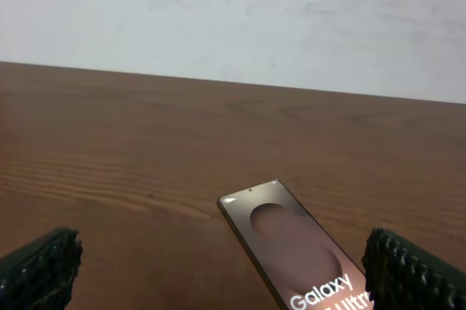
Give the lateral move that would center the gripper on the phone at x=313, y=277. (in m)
right by 0.073 m
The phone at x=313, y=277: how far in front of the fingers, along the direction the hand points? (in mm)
113 mm
